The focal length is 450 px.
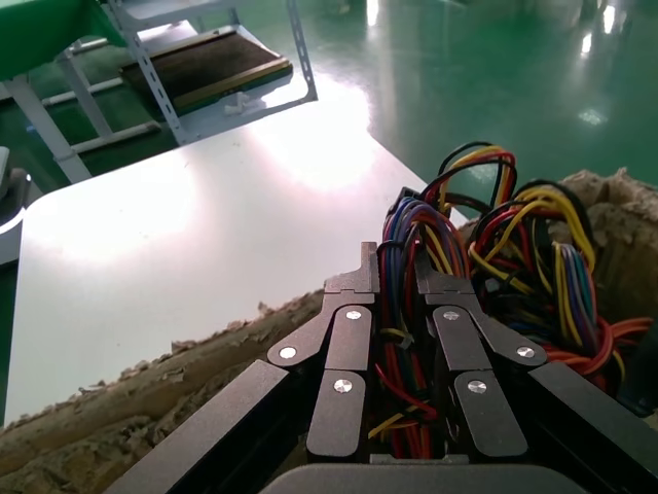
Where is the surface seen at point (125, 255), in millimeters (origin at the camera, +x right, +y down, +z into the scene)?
(-292, 13, 671)

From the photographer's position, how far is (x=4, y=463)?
0.518 ft

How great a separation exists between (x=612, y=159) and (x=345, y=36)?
2.14 meters

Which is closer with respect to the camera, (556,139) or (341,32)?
(556,139)

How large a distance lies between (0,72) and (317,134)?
83.4cm

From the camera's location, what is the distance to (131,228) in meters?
0.72

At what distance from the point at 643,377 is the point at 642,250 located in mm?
64

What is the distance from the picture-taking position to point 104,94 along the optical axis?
290.2cm

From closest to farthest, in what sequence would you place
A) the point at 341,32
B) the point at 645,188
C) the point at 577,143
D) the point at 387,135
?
the point at 645,188 < the point at 577,143 < the point at 387,135 < the point at 341,32

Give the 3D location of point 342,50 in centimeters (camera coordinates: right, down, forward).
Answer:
(9.7, -130.9, 300.7)

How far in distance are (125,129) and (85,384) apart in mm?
2269

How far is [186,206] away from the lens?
0.74 m

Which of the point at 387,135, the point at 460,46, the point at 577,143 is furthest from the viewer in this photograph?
the point at 460,46

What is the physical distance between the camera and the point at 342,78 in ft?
8.87

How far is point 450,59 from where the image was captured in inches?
103.11

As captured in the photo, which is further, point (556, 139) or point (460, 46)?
point (460, 46)

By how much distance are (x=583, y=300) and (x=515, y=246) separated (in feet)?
0.10

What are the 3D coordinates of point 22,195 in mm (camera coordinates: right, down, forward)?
(-1133, -192, 1749)

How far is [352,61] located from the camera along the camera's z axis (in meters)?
2.87

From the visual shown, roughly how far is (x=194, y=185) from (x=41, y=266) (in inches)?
9.88

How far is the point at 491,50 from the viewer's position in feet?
8.57

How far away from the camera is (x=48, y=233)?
0.74 m

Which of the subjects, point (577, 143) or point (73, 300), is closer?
point (73, 300)
